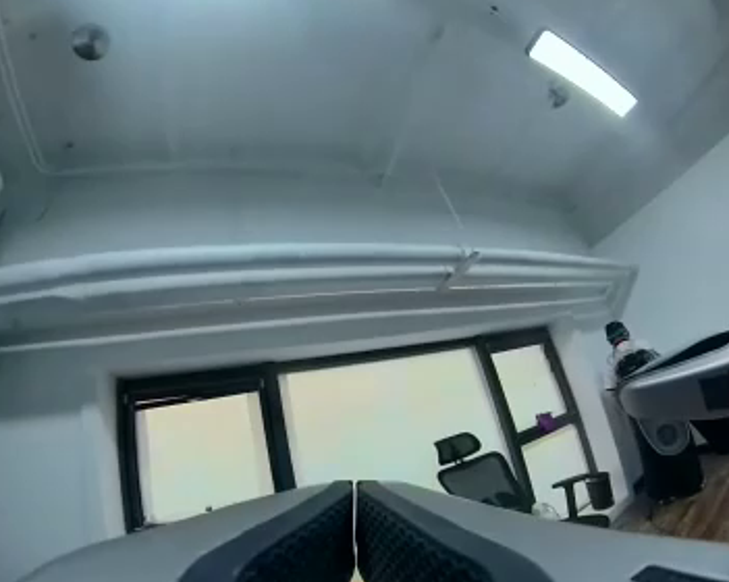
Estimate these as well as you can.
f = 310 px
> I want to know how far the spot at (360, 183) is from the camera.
~2.35 m
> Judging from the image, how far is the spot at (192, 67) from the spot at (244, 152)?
~0.68 m
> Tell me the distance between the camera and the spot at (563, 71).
~1.58 m
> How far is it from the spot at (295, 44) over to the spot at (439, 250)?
~1.42 m
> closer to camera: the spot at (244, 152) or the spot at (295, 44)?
the spot at (295, 44)
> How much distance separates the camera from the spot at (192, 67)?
~1.47 m
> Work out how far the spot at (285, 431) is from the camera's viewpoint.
~1.64 m
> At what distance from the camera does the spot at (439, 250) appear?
~1.62 m
